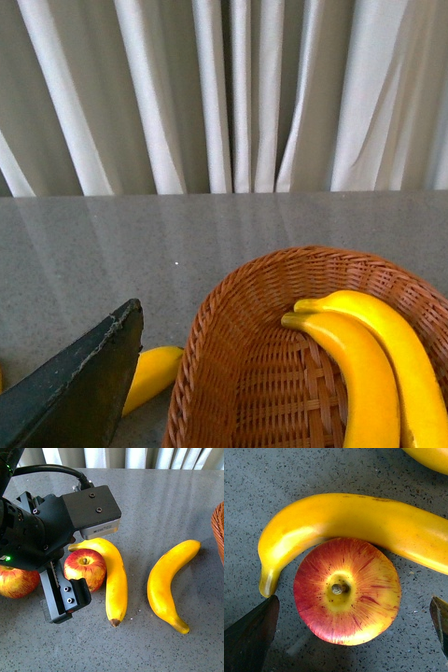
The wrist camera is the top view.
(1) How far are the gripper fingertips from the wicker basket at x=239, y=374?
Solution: 26.9 centimeters
